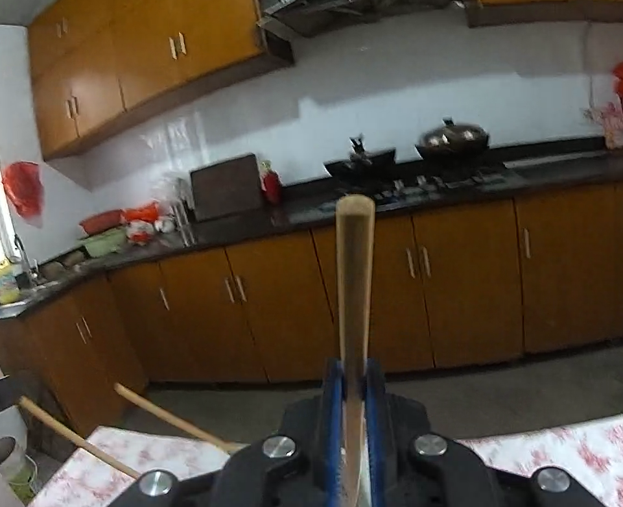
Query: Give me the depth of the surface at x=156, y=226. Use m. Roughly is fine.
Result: about 2.2 m
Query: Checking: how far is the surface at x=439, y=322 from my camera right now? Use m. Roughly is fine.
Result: about 1.5 m
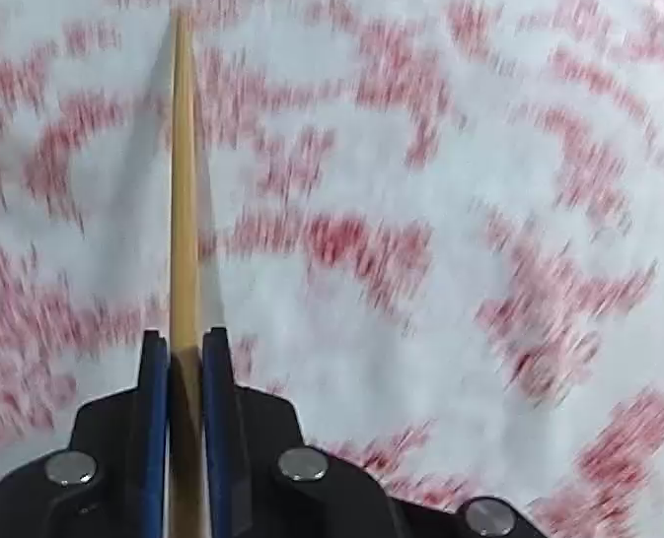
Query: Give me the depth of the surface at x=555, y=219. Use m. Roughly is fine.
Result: about 0.2 m
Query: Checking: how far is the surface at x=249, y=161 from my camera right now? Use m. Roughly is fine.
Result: about 0.2 m
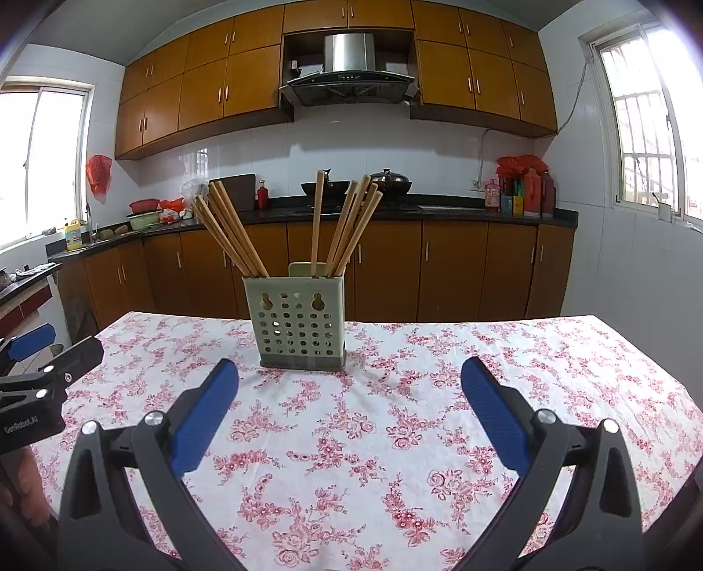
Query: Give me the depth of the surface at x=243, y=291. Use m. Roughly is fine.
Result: about 1.6 m
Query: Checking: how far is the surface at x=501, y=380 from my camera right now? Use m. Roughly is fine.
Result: about 0.3 m
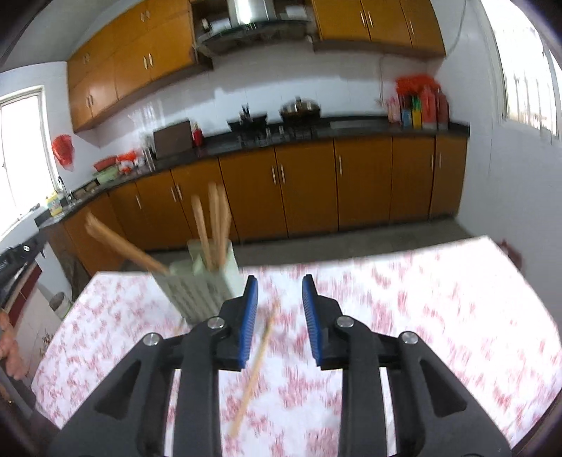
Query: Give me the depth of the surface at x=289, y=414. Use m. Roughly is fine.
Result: about 0.2 m
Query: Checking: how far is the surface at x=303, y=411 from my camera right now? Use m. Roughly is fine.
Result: about 0.2 m
